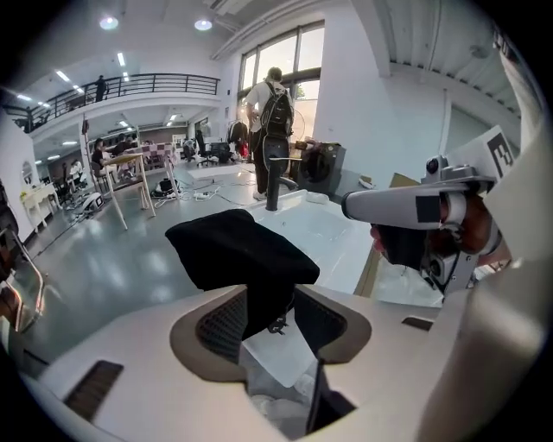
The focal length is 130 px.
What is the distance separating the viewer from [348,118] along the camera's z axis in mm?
1838

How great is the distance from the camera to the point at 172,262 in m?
0.74

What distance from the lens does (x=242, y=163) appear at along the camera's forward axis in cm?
421.4

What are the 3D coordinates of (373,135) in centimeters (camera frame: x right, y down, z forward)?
(170.7, -146.2, 168.2)

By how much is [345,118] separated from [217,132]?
5172 mm

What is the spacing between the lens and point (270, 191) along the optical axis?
424 millimetres

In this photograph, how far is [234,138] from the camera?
148.28 inches

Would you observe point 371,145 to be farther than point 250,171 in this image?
No

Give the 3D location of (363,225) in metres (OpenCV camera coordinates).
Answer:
(0.350, 0.020, 0.455)

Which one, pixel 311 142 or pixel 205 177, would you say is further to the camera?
pixel 205 177

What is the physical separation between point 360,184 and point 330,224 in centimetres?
157.0

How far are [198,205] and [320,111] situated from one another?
285.1cm

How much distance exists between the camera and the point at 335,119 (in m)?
2.00

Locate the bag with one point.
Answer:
(242, 251)

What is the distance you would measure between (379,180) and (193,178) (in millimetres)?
3618

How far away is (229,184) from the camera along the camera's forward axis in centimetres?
223.2

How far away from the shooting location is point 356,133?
1.86m

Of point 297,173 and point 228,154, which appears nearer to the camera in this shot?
point 297,173
